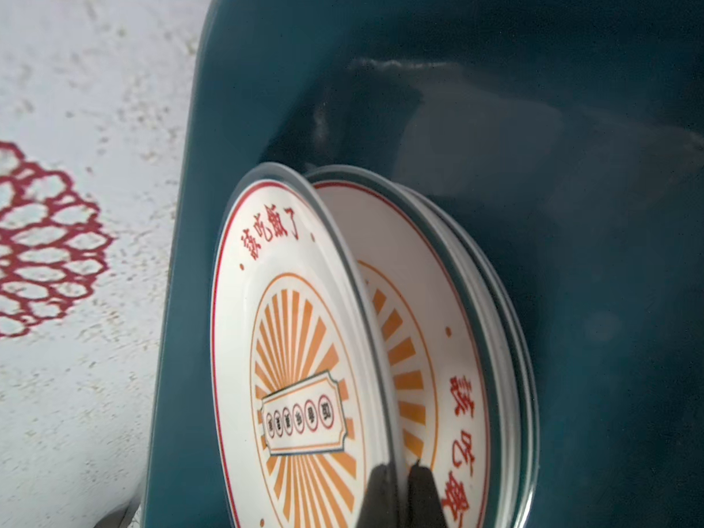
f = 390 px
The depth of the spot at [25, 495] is forty-seven centimetres.
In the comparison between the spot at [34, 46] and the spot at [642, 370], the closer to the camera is the spot at [642, 370].
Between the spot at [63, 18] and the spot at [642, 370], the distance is twenty-eight centimetres.
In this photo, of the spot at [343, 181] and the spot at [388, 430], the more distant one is the spot at [343, 181].
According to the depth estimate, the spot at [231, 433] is twenty-one centimetres from the camera.
